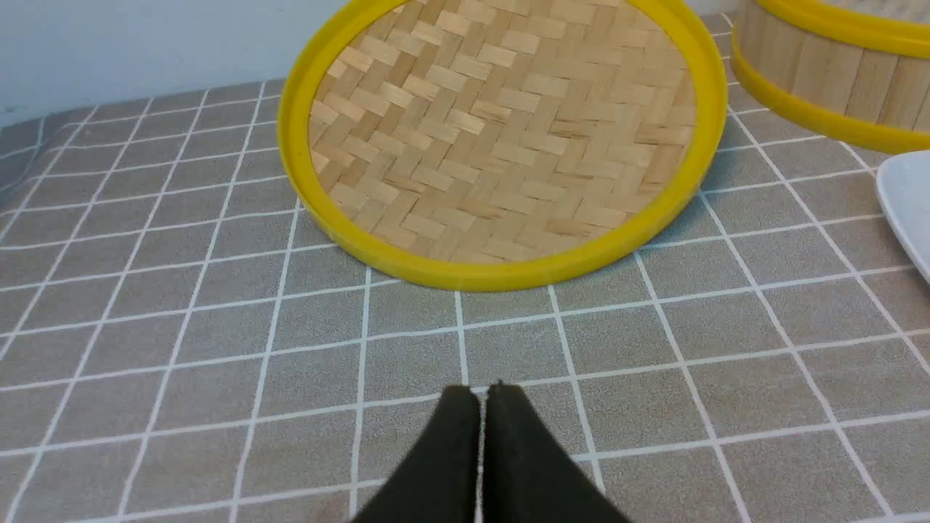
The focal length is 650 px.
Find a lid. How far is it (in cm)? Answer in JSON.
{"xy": [501, 139], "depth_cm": 38.5}
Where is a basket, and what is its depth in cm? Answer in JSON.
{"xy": [820, 73], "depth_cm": 38.7}
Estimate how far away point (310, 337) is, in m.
0.32
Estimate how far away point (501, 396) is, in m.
0.11
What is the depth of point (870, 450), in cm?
24.8
